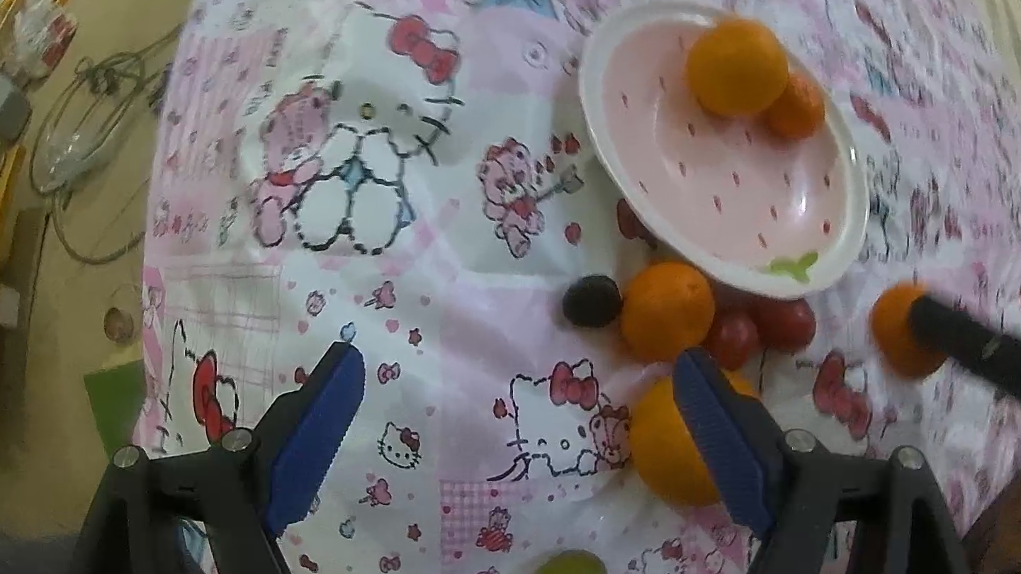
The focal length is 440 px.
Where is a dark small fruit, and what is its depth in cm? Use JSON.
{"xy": [591, 304], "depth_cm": 18.1}
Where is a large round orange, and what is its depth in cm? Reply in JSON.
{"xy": [736, 74], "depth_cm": 20.6}
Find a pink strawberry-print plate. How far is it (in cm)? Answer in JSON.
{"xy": [771, 215], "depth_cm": 22.4}
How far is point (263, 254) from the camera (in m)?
0.167
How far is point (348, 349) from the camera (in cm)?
10.6
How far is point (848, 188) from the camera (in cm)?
21.7
